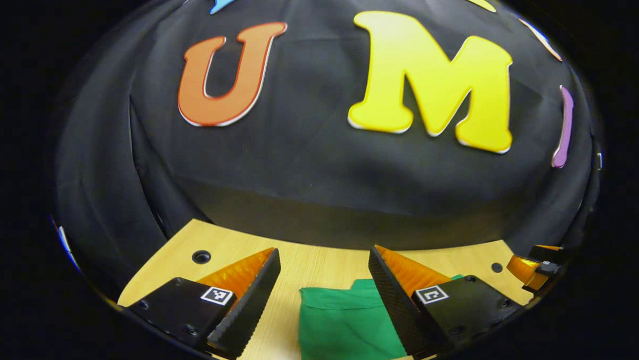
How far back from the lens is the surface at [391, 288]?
3.1 in.
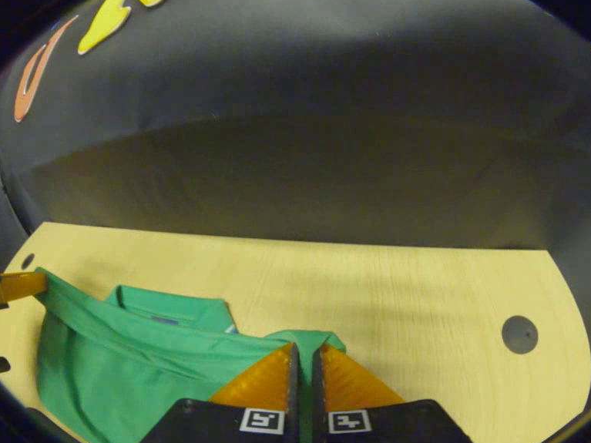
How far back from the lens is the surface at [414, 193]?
8.2 in.
